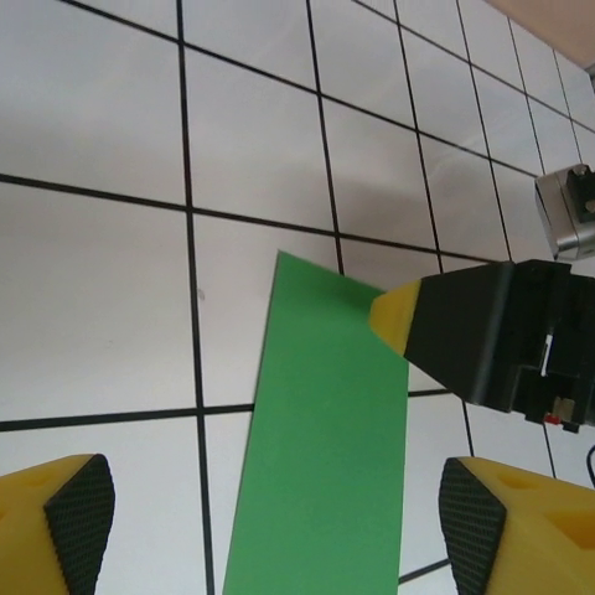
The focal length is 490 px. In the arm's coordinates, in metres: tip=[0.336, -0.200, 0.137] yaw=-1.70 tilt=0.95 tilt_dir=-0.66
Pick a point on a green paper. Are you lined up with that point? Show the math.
Green paper: at (316, 527)
Going straight down, the gripper lands at: (86, 469)
Offset right in the picture ≈ 0.117 m
Offset up in the picture ≈ -0.028 m
Picture right, in the arm's axes = (cos(yaw), sin(yaw)) = (cos(-1.70), sin(-1.70)) = (-0.129, -0.992)
Picture up, in the arm's axes = (-sin(yaw), cos(yaw)) = (0.992, -0.129)
Move = offset right × picture right + offset up × picture up = 0.117 × (-0.129, -0.992) + (-0.028) × (0.992, -0.129) = (-0.043, -0.112) m
Goal = tip + move = (0.336, -0.200) + (-0.043, -0.112) = (0.293, -0.312) m
Distance to move = √((-0.043)² + (-0.112)²) = 0.120 m
Lined up (within 0.02 m)? 0.120 ≥ 0.02, so no
